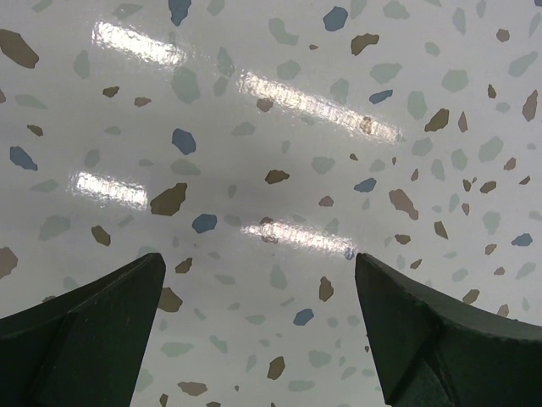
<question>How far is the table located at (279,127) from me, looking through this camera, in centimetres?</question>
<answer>20.1 centimetres</answer>
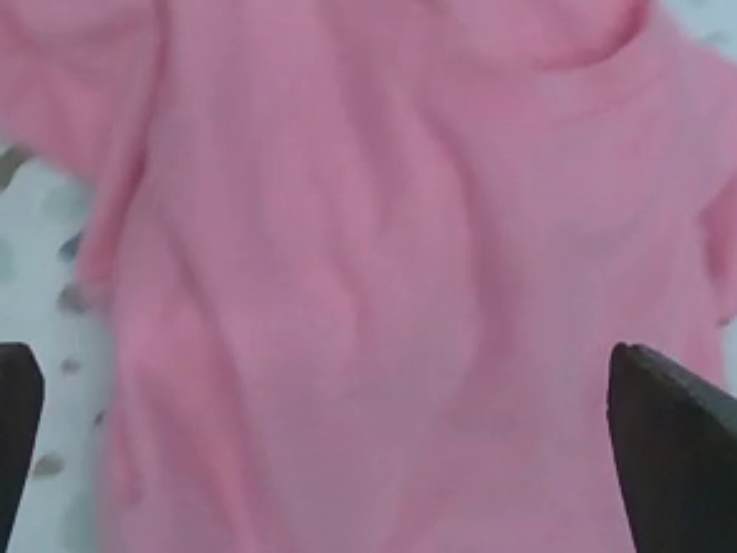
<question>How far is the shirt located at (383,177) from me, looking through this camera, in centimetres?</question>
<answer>32.1 centimetres</answer>
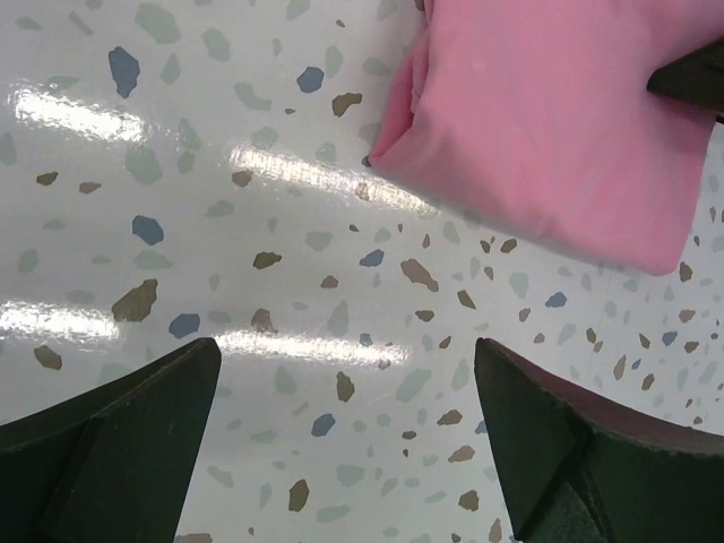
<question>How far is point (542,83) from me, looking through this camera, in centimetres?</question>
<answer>25.3 centimetres</answer>
